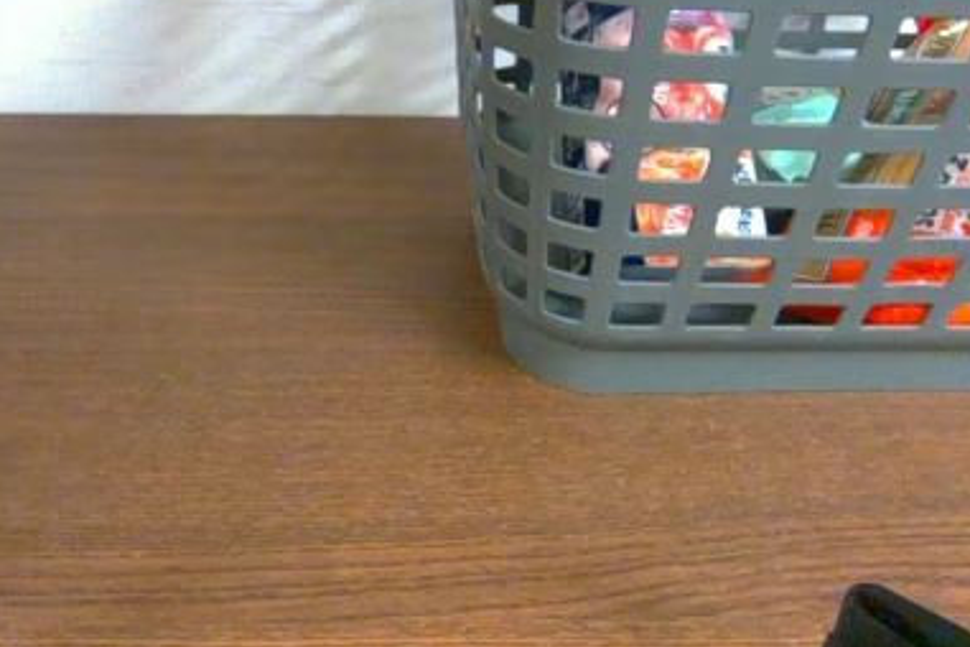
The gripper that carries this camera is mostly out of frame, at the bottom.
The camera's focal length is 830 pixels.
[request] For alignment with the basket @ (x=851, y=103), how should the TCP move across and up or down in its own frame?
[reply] 13.6 centimeters right, then 2.6 centimeters up
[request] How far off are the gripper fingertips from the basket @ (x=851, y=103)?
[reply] around 24.4 centimeters
